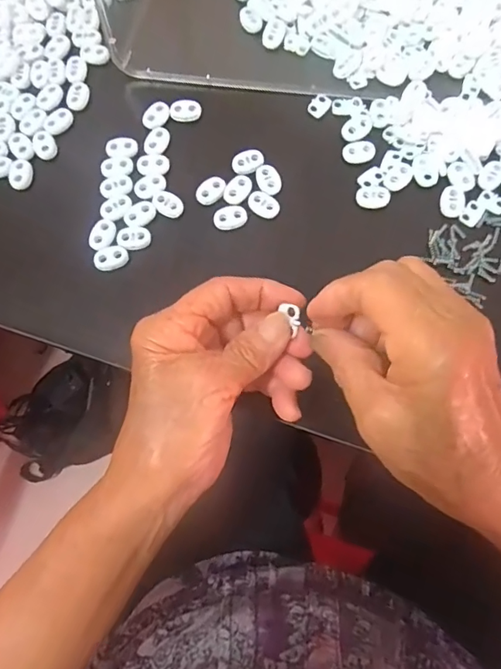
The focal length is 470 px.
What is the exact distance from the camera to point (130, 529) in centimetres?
22.1

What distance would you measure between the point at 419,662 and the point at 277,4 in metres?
0.472

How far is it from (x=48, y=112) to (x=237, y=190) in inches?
6.08

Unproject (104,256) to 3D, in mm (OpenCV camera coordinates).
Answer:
(-97, -52, 310)

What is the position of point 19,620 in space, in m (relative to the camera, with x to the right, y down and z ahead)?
(-0.117, 0.145, 0.238)

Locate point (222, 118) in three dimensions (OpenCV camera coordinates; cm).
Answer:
(-2.0, -15.8, 34.2)

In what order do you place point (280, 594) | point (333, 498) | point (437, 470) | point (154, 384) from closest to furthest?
point (437, 470) → point (154, 384) → point (280, 594) → point (333, 498)

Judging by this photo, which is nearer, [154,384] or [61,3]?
[154,384]

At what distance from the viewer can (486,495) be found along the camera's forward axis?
0.610 ft

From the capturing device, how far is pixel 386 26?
13.62 inches

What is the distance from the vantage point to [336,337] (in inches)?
9.10

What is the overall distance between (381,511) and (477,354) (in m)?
0.696

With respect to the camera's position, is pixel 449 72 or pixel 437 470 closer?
pixel 437 470

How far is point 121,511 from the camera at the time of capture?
0.214 meters

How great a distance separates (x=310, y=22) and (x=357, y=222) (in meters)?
0.163

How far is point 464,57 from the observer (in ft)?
1.111

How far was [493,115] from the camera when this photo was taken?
1.082 ft

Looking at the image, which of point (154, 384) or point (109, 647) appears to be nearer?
point (154, 384)

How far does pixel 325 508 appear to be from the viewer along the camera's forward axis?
779 mm

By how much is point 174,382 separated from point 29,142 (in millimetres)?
237

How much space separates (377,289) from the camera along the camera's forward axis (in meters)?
0.193

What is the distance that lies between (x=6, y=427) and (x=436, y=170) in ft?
3.228

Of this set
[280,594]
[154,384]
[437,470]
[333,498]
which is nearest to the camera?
[437,470]
